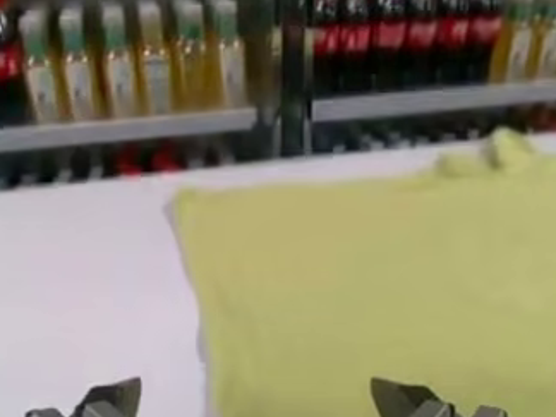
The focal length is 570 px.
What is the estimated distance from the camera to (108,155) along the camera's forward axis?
4.074 ft

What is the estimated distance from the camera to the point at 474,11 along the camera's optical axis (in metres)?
1.214

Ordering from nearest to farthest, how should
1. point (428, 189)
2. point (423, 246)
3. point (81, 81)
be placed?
point (423, 246)
point (428, 189)
point (81, 81)

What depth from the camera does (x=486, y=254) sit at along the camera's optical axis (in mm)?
459

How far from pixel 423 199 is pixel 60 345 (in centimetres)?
35.2

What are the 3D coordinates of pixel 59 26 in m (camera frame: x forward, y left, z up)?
(1.036, 0.405, 0.335)

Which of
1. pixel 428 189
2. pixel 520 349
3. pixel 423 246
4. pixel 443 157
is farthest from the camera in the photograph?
pixel 443 157

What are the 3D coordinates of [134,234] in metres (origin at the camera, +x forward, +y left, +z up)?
(0.492, 0.127, -0.023)

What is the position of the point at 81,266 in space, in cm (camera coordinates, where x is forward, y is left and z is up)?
(43.9, 15.8, -4.7)

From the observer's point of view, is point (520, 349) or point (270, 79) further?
point (270, 79)

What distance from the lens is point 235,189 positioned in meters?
0.563

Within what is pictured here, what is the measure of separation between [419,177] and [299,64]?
1.663 ft

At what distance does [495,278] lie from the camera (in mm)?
428

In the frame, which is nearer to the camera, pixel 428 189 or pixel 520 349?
pixel 520 349

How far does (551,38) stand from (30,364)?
126.5 centimetres

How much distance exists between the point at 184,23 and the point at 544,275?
84.1 cm

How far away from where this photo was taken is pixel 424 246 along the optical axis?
0.473 meters

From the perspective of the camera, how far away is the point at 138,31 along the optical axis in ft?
3.528

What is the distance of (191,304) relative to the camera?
394 mm

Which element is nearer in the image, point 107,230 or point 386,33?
point 107,230

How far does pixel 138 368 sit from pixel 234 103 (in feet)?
2.808

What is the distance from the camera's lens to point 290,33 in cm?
101.5

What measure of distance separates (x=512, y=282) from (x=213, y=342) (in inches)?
8.79
